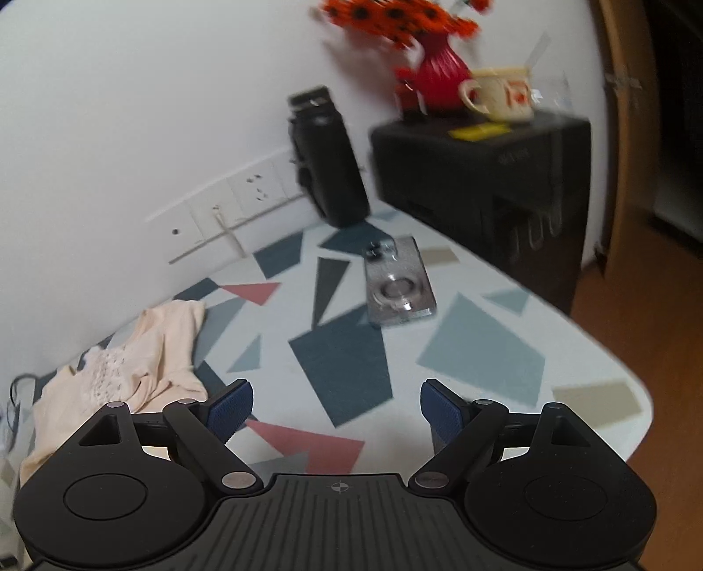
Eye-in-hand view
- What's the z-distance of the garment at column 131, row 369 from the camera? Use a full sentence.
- From the lens, the garment at column 131, row 369 is about 390 millimeters away.
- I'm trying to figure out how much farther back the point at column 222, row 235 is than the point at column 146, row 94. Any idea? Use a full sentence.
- The offset in depth of the point at column 222, row 235 relative to the point at column 146, row 94 is 191 millimeters.
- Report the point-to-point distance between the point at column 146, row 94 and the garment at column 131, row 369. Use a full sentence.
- A straight line from the point at column 146, row 94 to the garment at column 131, row 369 would be 451 millimeters long.
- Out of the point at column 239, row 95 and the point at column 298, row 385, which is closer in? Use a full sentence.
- Between the point at column 239, row 95 and the point at column 298, row 385, the lens is nearest to the point at column 298, row 385.
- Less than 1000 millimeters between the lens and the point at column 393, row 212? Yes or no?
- Yes.
